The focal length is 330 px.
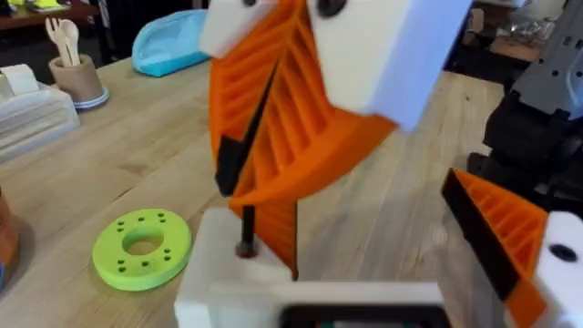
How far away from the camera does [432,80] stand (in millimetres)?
106

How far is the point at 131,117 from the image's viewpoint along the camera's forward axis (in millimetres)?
528

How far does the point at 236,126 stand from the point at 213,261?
6.1cm

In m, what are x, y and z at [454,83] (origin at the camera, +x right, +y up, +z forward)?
(0.391, 0.199, 0.785)

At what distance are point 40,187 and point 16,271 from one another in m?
0.120

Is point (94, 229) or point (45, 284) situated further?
point (94, 229)

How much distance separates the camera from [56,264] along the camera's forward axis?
1.027 feet

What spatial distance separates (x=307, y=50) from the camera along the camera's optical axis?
0.124 meters

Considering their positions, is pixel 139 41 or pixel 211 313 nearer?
pixel 211 313

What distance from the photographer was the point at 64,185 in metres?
0.395

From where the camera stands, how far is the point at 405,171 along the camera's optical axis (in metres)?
0.484

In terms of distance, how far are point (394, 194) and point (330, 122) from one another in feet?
1.177

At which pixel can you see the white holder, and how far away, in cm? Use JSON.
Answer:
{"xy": [228, 272], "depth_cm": 11.2}

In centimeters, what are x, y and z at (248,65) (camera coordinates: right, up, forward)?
(-1.8, 4.5, 14.5)

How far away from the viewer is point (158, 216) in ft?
1.143

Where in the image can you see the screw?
(246, 223)

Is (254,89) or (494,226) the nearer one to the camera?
(494,226)

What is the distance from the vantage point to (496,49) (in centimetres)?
146.0

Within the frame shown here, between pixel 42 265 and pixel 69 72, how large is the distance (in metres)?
0.312
